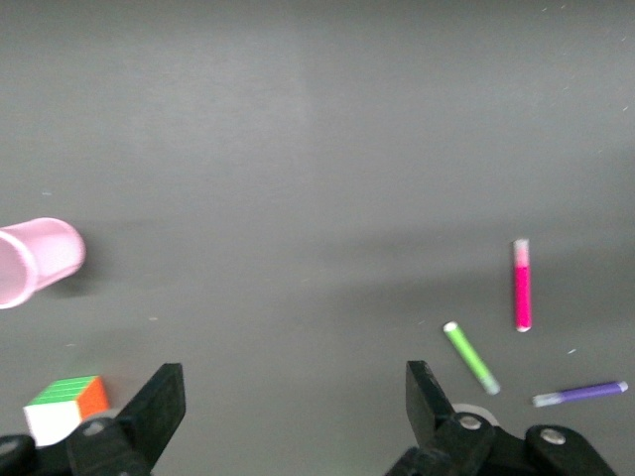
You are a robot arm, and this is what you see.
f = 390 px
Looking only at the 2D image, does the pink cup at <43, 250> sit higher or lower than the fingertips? Higher
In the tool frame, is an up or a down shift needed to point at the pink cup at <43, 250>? Up
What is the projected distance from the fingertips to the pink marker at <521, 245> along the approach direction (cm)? 35.1 centimetres
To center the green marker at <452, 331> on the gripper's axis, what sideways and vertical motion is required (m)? Right by 0.191 metres, down by 0.092 metres
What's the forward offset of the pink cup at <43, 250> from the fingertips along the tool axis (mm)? 261 millimetres
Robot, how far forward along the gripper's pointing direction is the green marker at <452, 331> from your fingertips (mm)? 354 millimetres
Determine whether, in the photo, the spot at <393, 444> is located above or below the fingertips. Below
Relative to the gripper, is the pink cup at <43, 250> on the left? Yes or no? Yes
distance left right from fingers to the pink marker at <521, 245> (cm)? Right by 27.8 centimetres
